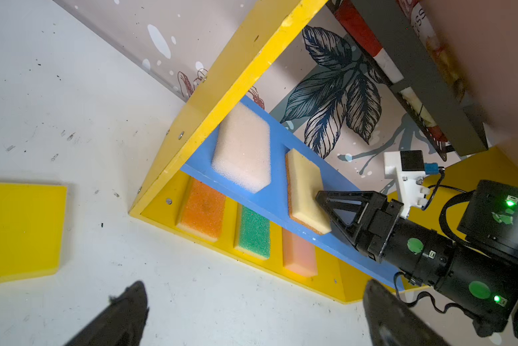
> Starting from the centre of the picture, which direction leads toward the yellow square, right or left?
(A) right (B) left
(B) left
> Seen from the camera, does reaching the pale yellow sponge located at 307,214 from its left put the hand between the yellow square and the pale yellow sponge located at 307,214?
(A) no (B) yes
(B) yes
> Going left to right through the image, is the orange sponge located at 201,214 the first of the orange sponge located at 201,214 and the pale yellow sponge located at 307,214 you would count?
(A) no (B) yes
(B) yes
